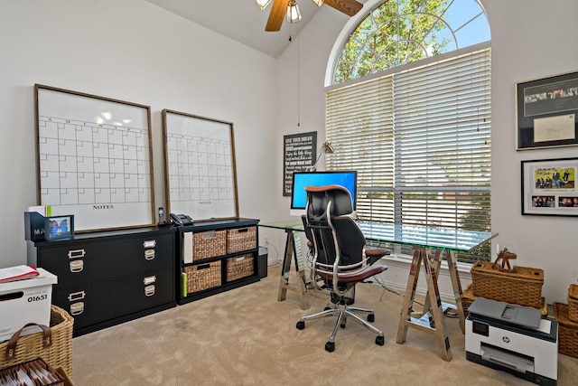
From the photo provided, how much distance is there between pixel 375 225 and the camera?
3.08m

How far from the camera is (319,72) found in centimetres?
409

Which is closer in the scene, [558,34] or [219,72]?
[558,34]

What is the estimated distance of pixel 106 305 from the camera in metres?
2.50

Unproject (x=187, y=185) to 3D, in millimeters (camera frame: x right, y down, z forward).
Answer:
(-1111, -79, 3461)

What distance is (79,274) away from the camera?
236 cm

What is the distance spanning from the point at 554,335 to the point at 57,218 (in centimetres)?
329

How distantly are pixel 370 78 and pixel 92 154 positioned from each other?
2970mm

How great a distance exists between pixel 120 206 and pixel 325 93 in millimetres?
2707

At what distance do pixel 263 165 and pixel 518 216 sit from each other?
2944mm

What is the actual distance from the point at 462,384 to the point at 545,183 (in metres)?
1.73

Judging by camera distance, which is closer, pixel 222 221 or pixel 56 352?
pixel 56 352

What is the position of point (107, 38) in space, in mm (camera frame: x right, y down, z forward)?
(-1698, -1441, 2953)

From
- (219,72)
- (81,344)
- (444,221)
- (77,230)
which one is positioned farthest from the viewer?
(219,72)

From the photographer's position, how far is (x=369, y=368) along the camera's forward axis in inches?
76.1

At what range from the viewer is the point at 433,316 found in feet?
6.87

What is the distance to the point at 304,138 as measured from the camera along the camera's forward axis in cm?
425

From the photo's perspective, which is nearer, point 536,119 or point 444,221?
point 536,119

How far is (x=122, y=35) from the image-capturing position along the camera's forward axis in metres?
3.05

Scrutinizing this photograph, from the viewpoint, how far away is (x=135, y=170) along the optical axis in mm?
3064

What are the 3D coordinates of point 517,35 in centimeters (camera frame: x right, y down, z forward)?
(191, -132, 265)

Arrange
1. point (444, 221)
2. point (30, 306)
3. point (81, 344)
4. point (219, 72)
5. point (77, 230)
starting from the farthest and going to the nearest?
point (219, 72)
point (444, 221)
point (77, 230)
point (81, 344)
point (30, 306)

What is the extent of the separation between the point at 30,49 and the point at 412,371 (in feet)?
12.0
